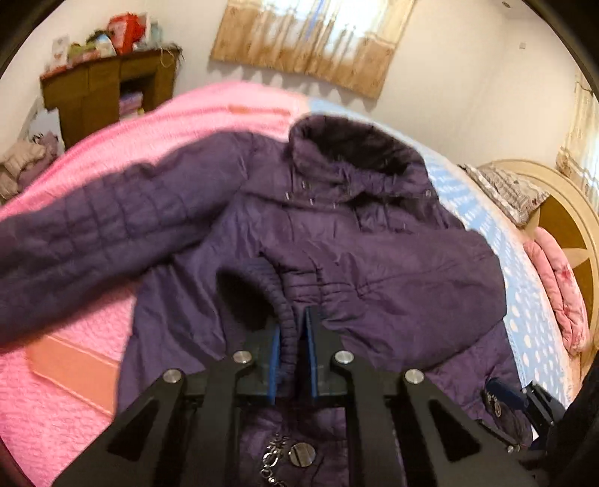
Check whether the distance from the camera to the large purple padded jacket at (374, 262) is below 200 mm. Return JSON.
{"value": true}
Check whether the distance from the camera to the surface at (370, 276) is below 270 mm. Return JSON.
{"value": true}
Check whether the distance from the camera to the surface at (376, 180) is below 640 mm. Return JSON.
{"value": true}
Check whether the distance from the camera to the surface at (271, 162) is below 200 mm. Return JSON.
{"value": false}
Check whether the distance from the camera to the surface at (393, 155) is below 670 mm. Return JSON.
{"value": true}
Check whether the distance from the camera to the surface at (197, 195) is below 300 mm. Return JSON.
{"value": true}
